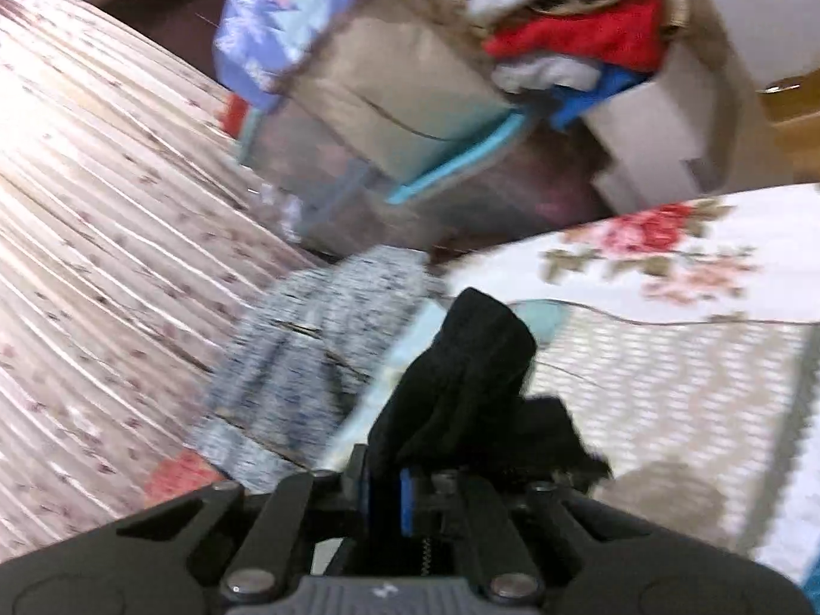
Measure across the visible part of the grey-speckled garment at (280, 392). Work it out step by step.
Real size ~ 46.7 cm
Edge pixels: (224, 474), (383, 245)
Size in pixels = sqrt((383 - 224)**2 + (474 - 245)**2) = 279 px
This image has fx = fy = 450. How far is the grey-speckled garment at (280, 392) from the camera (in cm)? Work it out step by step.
Depth = focal length * real size / size in pixels = 450 * 46.7 / 279 = 75.3 cm
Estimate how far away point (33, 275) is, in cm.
93.3
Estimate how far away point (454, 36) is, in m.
0.435
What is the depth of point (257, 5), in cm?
47.9
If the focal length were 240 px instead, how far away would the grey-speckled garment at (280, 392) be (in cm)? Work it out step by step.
Depth = focal length * real size / size in pixels = 240 * 46.7 / 279 = 40.2 cm
